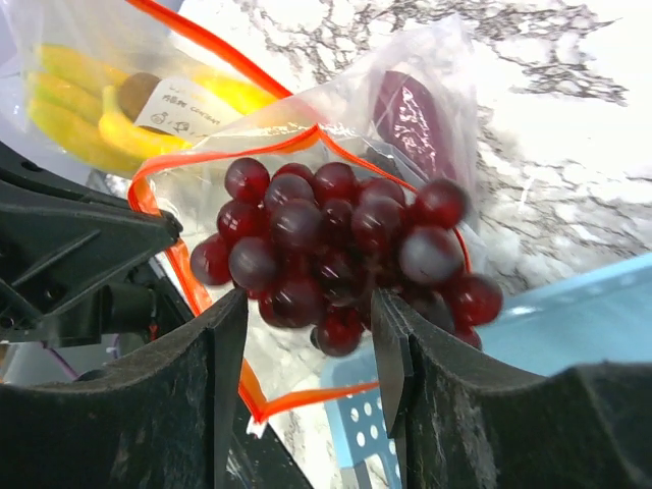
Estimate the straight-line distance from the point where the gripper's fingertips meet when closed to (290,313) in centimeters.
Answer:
1.2

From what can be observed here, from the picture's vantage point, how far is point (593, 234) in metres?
0.25

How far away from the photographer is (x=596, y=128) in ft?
0.83

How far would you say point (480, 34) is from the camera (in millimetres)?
302

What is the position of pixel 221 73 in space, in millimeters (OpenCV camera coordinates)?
(-84, -136, 314)

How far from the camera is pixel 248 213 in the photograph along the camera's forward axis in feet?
0.55

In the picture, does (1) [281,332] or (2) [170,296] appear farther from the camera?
(2) [170,296]

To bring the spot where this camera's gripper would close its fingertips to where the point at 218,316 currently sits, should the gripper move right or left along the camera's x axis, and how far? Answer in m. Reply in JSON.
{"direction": "left", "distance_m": 0.023}

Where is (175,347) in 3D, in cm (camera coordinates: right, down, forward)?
(-3.4, 2.3, 8.9)

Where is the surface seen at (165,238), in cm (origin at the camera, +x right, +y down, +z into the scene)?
(-8.1, -0.4, 20.0)

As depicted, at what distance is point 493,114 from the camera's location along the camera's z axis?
0.956ft

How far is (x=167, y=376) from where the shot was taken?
0.07 m

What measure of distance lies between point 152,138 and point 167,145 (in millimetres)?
14

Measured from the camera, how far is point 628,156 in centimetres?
24.2

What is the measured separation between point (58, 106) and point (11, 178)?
0.20m

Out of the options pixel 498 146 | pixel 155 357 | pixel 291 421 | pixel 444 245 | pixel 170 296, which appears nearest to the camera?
pixel 155 357

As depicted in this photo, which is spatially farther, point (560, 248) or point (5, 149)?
point (560, 248)

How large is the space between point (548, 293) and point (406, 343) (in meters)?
0.20

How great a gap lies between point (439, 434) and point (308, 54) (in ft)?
1.33

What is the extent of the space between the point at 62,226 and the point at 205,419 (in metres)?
0.14

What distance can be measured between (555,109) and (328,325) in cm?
22.4

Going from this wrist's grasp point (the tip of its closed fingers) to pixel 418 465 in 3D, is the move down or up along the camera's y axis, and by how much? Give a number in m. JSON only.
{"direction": "down", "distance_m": 0.028}

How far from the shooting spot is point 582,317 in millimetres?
246

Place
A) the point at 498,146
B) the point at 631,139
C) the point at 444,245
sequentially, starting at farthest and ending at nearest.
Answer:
the point at 498,146, the point at 631,139, the point at 444,245

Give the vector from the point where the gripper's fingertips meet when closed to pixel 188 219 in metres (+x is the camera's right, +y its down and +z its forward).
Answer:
(-0.065, -0.032, 0.058)

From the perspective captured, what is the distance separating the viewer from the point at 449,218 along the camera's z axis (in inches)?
6.26

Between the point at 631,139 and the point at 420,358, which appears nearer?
the point at 420,358
